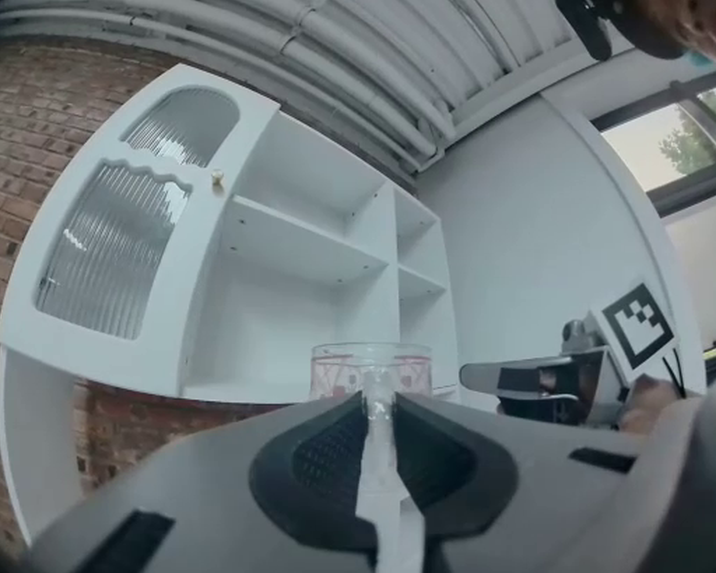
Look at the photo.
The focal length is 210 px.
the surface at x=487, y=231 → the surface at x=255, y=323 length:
1126 mm
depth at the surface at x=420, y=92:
836 mm
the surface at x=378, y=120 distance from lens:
1106 mm
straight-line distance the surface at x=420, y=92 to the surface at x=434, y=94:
450 mm
